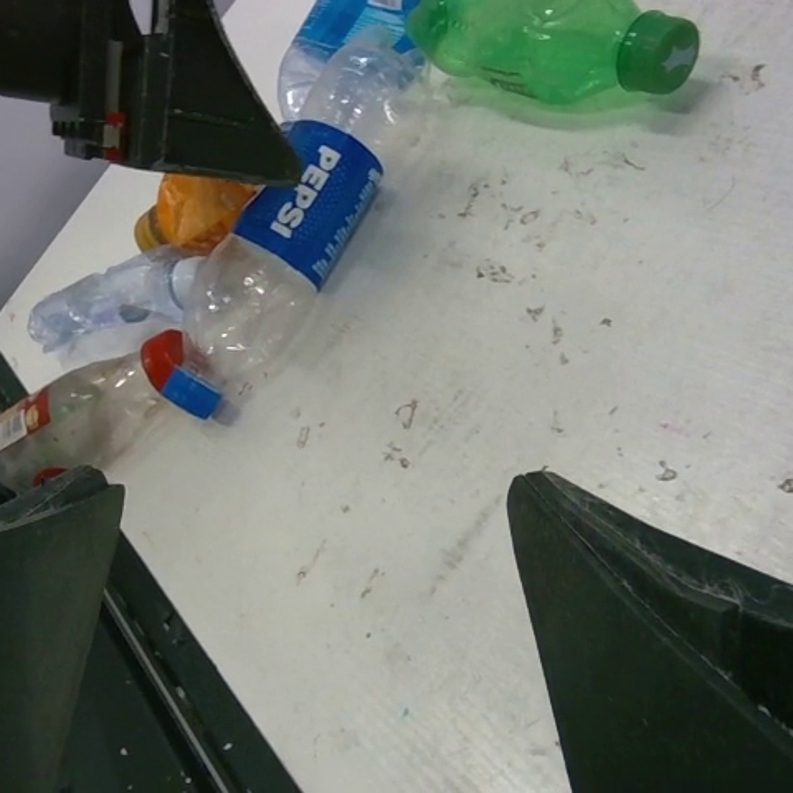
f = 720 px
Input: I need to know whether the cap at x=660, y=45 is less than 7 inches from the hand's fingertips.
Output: no
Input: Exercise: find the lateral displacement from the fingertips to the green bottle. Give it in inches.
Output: right by 4.3 inches
